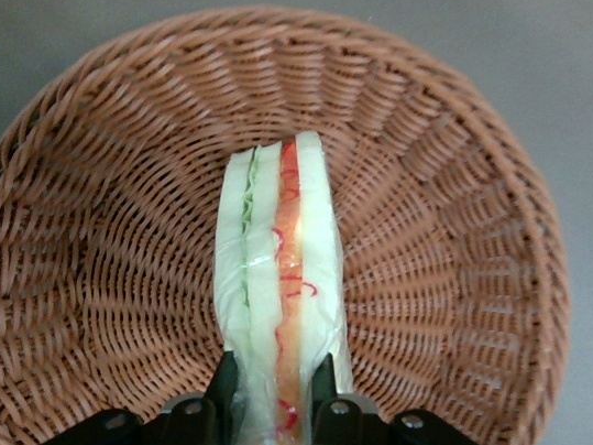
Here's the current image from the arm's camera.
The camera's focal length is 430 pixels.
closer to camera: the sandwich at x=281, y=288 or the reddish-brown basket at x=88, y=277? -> the sandwich
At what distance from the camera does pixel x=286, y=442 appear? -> 0.138 m
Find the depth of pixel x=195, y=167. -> 0.236 m
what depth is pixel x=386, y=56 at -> 0.190 m
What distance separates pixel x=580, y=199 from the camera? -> 0.252 m
